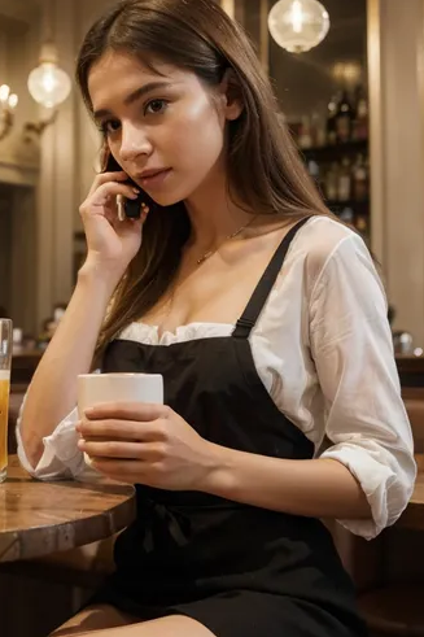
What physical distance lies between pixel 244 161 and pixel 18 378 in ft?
7.80

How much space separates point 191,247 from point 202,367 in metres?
0.36

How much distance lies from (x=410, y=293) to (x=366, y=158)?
101cm

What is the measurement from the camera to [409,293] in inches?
234

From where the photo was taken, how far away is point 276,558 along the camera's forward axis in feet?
4.13

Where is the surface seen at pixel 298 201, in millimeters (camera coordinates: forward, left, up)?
(1527, -129, 174)

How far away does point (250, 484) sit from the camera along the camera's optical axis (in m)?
1.22

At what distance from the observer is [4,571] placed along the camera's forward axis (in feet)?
9.38

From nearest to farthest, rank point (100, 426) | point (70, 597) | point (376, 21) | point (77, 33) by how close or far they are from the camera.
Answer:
1. point (100, 426)
2. point (70, 597)
3. point (376, 21)
4. point (77, 33)

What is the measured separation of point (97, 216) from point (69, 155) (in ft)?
22.4

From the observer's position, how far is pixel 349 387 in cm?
128

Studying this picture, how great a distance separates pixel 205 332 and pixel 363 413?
248 mm

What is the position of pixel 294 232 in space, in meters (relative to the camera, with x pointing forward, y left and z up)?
(1.43, -0.12, 0.12)

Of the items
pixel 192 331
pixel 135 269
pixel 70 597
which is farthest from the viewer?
pixel 70 597

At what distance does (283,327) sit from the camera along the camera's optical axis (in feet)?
4.42

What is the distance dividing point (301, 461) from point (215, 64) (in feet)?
1.96

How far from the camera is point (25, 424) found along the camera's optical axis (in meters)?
1.47

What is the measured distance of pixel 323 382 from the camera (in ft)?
4.35

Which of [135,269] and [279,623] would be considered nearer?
[279,623]

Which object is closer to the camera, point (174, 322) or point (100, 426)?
point (100, 426)

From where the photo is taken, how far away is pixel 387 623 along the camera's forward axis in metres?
2.27

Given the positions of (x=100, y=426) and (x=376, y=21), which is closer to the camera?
(x=100, y=426)

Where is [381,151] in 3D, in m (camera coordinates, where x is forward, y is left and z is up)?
(6.03, -1.00, 0.98)
